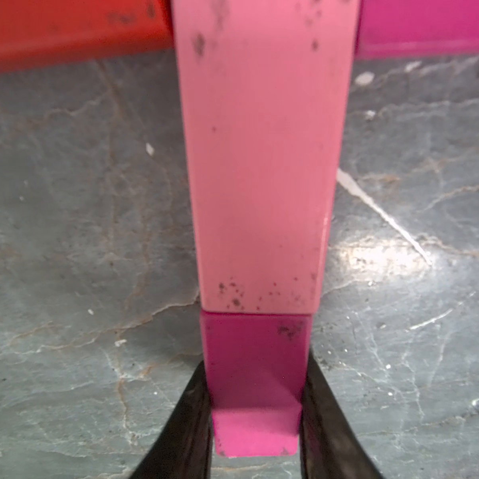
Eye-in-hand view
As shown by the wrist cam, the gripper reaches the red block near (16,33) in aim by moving up.
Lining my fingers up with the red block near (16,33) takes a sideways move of 3.9 centimetres left.
